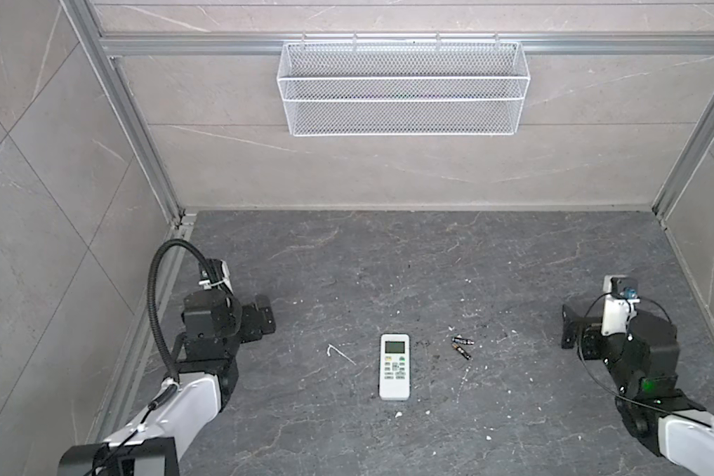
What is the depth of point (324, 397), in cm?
93.1
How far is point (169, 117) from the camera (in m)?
1.08
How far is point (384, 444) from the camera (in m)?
0.88
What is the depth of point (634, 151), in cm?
114.1
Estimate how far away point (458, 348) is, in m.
0.99
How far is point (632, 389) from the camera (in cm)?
68.7
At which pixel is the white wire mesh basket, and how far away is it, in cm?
(359, 97), 89.6 cm
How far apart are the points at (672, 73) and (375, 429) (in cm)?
88.4
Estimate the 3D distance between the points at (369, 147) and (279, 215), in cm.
27.5
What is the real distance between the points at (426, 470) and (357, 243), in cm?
51.2
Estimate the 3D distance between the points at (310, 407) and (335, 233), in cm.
42.3
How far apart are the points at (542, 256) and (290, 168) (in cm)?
60.2
